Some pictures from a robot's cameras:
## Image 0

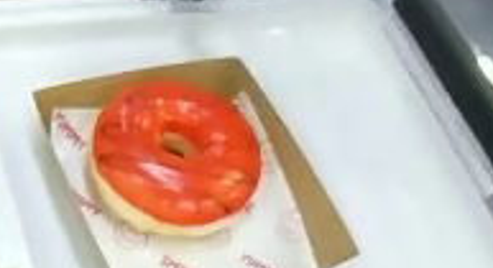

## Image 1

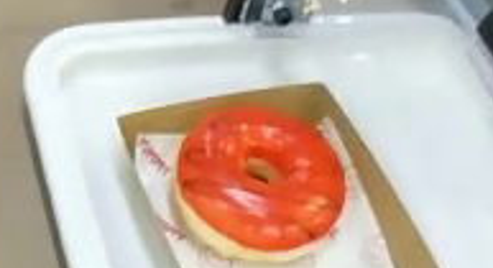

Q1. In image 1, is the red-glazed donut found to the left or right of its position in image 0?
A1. right

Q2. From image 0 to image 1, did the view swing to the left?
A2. yes

